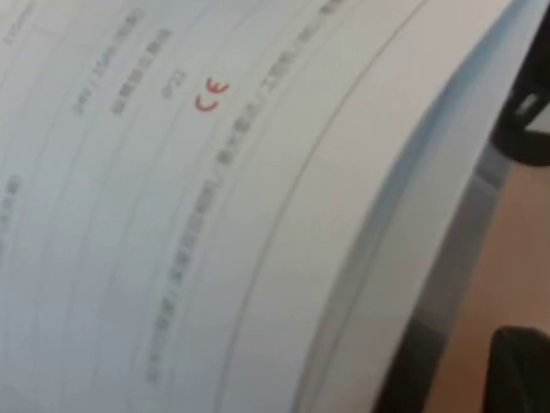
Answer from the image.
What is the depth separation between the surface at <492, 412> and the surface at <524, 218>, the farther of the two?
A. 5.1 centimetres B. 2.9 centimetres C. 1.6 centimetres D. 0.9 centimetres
A
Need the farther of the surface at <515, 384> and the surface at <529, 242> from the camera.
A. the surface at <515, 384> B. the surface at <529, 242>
B
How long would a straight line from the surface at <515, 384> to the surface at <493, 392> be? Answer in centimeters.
1.3 centimetres.
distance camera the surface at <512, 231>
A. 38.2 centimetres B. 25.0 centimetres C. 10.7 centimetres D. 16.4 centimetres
D
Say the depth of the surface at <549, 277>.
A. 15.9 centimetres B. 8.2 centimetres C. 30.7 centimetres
A
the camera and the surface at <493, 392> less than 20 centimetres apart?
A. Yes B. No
A
